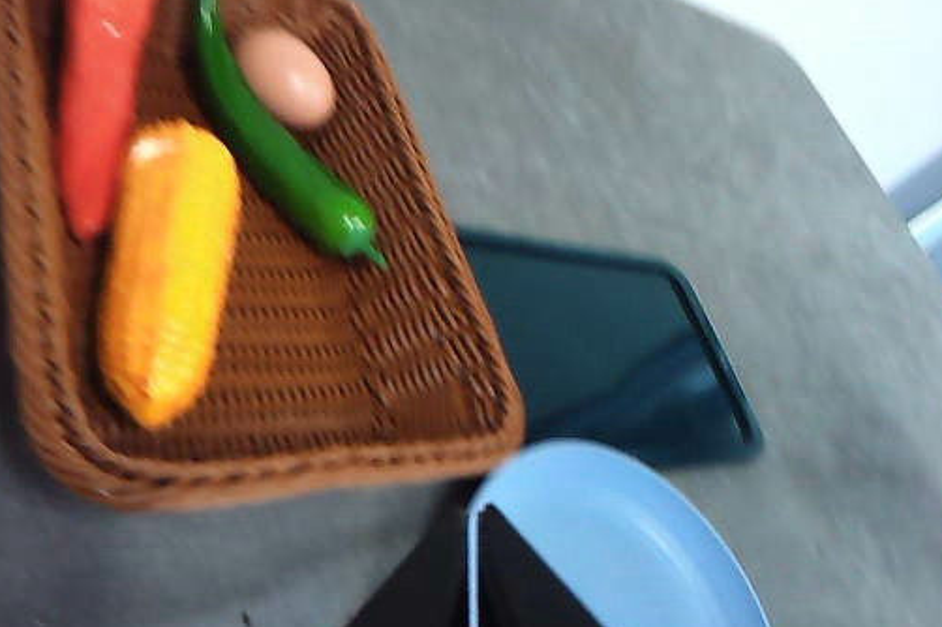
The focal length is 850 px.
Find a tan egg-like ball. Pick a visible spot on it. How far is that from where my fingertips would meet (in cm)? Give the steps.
Where the fingertips would meet: at (480, 529), depth ≈ 12.3 cm
Tan egg-like ball: at (289, 76), depth ≈ 43.6 cm
Forward = object depth − fingertip depth = 43.6 − 12.3 = 31.3 cm
Right of the fingertips ≈ -9.5 cm
Down from the fingertips ≈ -15.6 cm
Straight-line distance = √(forward² + right² + down²) = √(31.3² + (-9.5)² + (-15.6)²) = 36.2 cm
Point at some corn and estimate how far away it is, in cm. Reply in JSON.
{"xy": [169, 271], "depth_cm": 31.4}
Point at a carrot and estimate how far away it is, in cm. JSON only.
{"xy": [102, 61], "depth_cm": 36.0}
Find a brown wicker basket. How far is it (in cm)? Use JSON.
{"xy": [425, 391], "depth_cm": 38.8}
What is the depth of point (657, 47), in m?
0.889
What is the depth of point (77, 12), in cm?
36.3
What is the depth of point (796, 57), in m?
1.182
